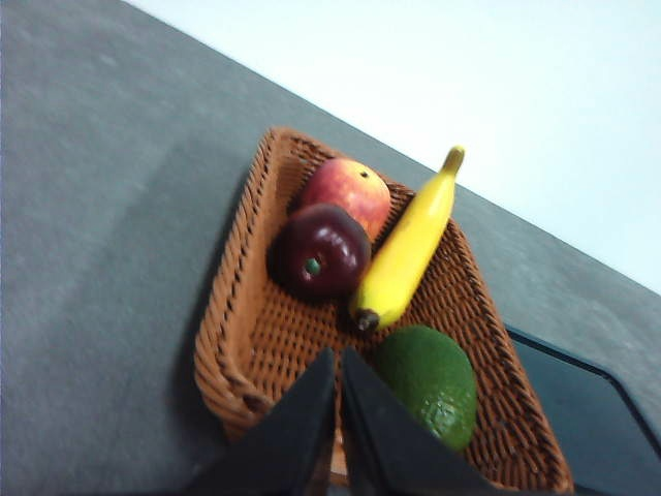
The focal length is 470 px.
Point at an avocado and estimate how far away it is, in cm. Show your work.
Position in the image: (429, 383)
Endpoints: (392, 332), (475, 425)
Size in the image = sqrt((475 - 392)^2 + (425 - 332)^2) = 125 px
True size: about 6.6 cm
Distance = focal length * true size / size in the image = 470 * 6.6 / 125 = 24.8 cm
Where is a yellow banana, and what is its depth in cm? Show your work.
Position in the image: (405, 253)
Endpoints: (394, 229), (436, 250)
Size in the image = sqrt((436 - 394)^2 + (250 - 229)^2) = 47 px
True size: about 3.8 cm
Distance = focal length * true size / size in the image = 470 * 3.8 / 47 = 38.0 cm
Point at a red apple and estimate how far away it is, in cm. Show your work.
Position in the image: (348, 190)
Endpoints: (310, 178), (390, 212)
Size in the image = sqrt((390 - 310)^2 + (212 - 178)^2) = 87 px
True size: about 6.6 cm
Distance = focal length * true size / size in the image = 470 * 6.6 / 87 = 35.7 cm
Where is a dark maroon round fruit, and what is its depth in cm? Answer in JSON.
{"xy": [321, 251], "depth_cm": 28.9}
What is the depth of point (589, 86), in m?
0.70
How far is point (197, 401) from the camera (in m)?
0.23
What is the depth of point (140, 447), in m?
0.20
